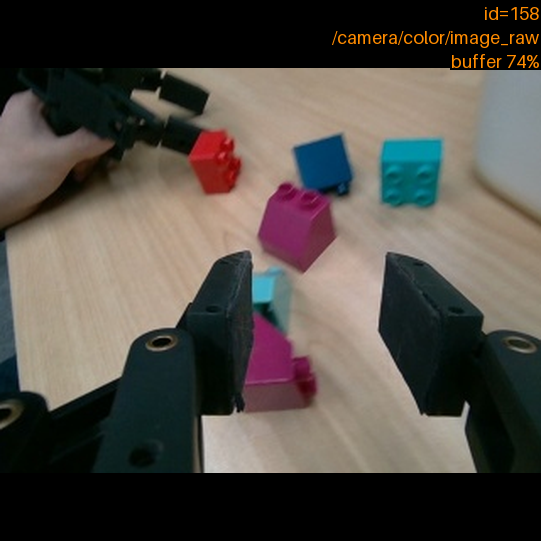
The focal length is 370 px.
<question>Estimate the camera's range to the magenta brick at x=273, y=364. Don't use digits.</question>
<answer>Fourteen centimetres</answer>
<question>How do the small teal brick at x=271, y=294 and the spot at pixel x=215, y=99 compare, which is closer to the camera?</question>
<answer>The small teal brick at x=271, y=294</answer>
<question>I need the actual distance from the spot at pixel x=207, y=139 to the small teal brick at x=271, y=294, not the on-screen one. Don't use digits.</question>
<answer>Fourteen centimetres</answer>
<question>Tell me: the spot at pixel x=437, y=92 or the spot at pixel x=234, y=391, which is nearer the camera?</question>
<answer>The spot at pixel x=234, y=391</answer>
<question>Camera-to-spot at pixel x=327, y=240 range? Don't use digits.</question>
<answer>Twenty centimetres</answer>
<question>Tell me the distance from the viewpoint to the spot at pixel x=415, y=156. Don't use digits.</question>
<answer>Nineteen centimetres</answer>
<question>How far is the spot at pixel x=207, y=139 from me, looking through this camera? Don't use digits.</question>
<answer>Twenty-five centimetres</answer>
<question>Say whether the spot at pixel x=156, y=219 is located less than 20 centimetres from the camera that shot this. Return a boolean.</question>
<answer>False</answer>
